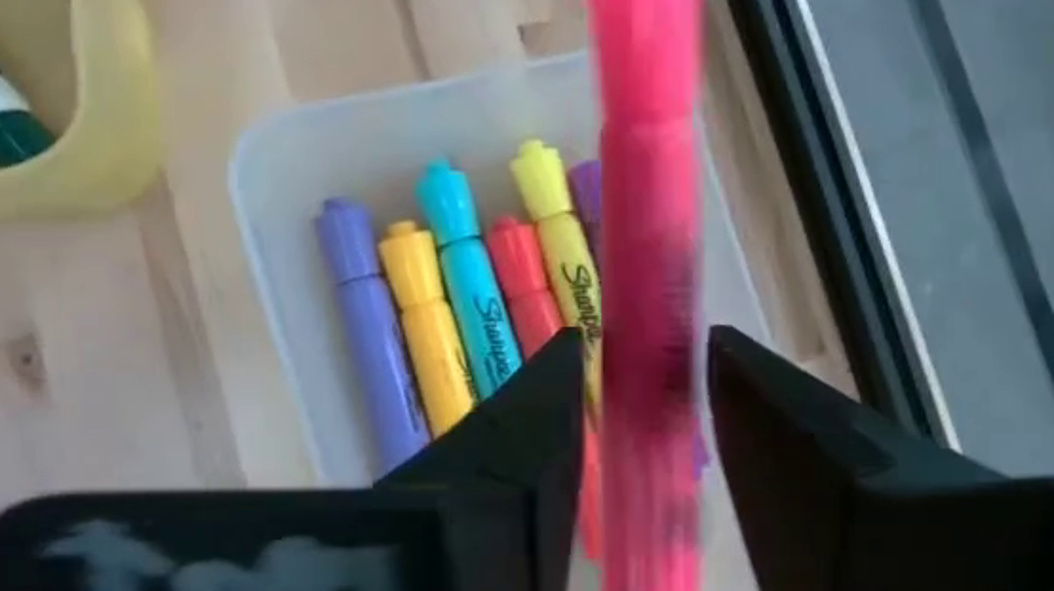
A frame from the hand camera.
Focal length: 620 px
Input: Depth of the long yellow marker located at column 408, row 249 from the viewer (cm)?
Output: 20.9 cm.
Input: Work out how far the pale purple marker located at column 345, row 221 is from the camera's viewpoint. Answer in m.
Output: 0.206 m.
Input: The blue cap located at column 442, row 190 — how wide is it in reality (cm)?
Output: 1.7 cm.
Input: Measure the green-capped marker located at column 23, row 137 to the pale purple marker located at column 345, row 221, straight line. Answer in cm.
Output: 9.5 cm.
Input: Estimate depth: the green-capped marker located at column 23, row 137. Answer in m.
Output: 0.185 m.
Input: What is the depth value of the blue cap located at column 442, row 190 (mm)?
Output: 214 mm.
